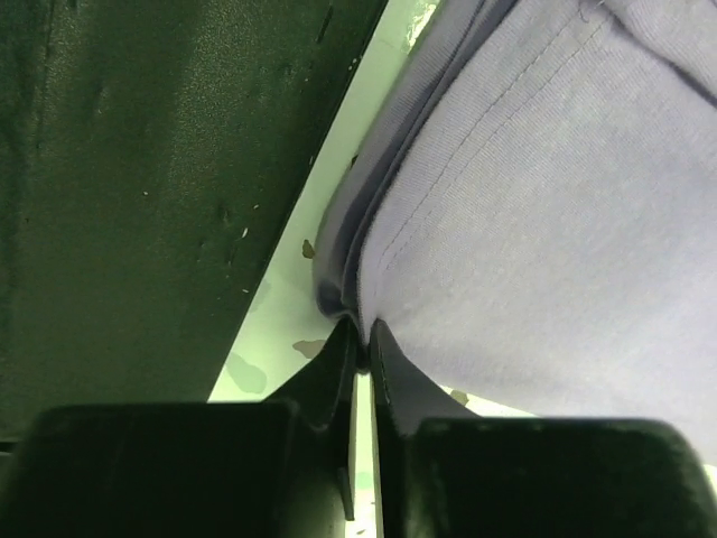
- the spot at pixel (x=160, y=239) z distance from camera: 5 inches
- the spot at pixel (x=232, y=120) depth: 4 inches
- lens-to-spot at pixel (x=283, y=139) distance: 4 inches
